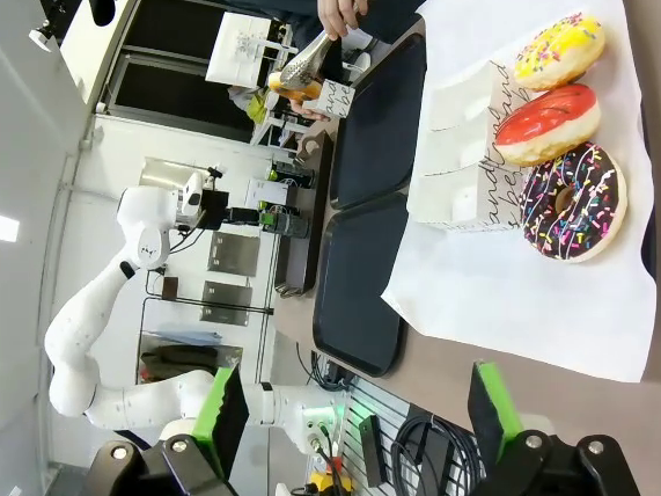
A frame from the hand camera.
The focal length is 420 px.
Depth reading at the surface at column 395, row 301?
=> 465mm
How far does the surface at column 160, row 232 lie from the point of view of this shot?
=> 820mm
How much more distant from the viewpoint is the surface at column 279, row 114 than the surface at column 410, row 204?
=> 2360mm
